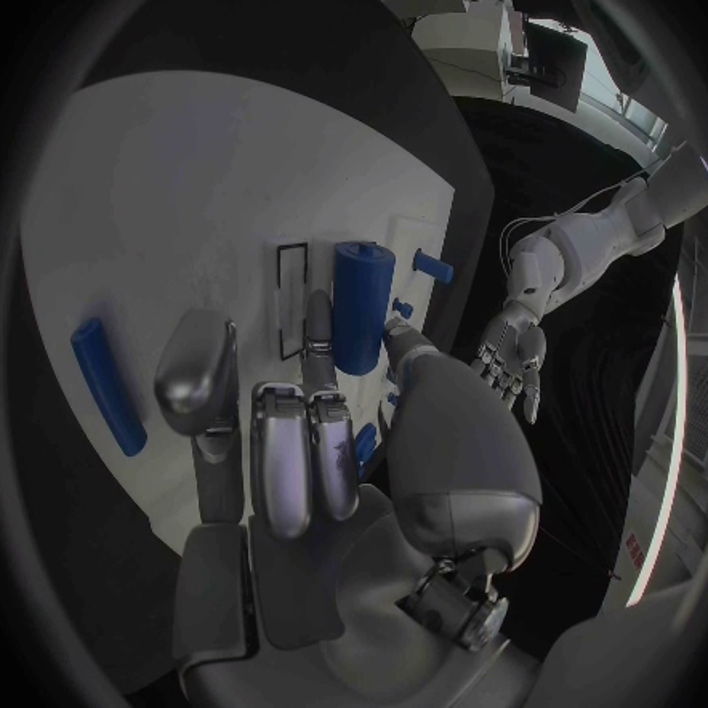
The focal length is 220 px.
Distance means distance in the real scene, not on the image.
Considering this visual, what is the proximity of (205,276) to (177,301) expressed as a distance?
0.055ft

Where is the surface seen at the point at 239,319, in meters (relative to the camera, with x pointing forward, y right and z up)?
(0.108, -0.062, 0.015)

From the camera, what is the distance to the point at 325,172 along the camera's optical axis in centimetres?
11.5

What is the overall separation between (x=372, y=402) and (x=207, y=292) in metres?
0.234

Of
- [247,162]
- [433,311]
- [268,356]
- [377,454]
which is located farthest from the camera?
[377,454]

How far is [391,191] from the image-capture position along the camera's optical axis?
0.545 feet

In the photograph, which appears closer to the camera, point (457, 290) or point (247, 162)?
point (247, 162)

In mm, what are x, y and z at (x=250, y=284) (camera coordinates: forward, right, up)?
(106, -55, 30)

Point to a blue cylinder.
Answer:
(362, 305)

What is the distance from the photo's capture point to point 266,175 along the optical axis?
0.297ft

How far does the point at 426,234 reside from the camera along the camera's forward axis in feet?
0.772

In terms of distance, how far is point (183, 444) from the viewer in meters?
0.100

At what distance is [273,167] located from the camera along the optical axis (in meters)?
0.091

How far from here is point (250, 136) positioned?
0.077 meters

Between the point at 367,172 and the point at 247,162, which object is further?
the point at 367,172

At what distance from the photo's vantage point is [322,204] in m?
0.123

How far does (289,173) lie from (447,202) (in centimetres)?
24.9

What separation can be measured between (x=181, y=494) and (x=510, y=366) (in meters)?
0.388
